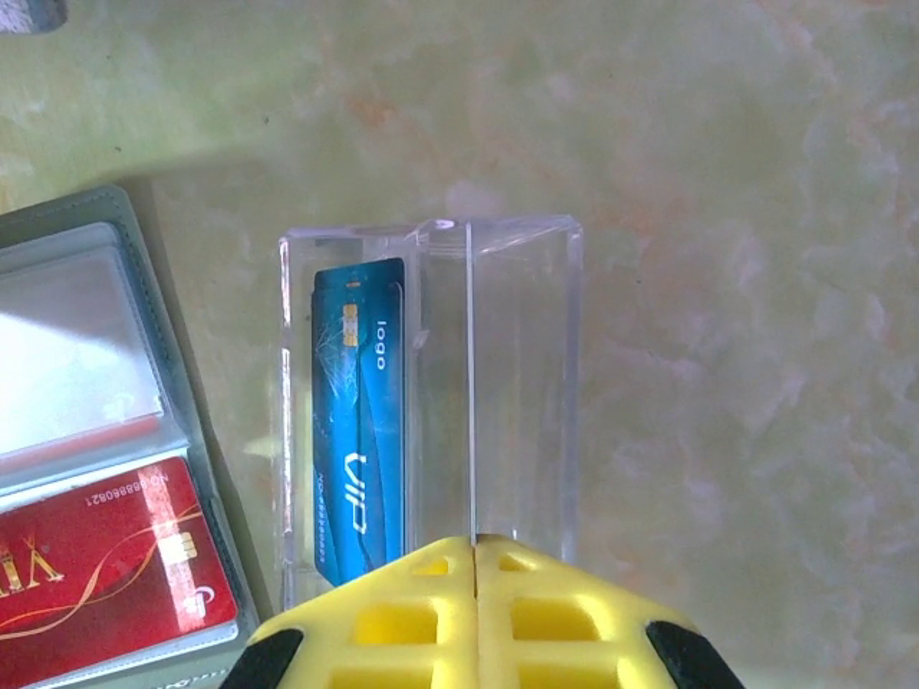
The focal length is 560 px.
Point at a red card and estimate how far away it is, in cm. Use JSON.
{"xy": [112, 570], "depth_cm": 17.1}
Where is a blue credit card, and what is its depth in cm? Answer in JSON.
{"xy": [359, 369], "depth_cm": 15.0}
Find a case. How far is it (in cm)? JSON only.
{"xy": [493, 286], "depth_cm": 17.6}
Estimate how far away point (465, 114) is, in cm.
17.4
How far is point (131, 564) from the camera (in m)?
0.17
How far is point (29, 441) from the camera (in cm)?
16.9
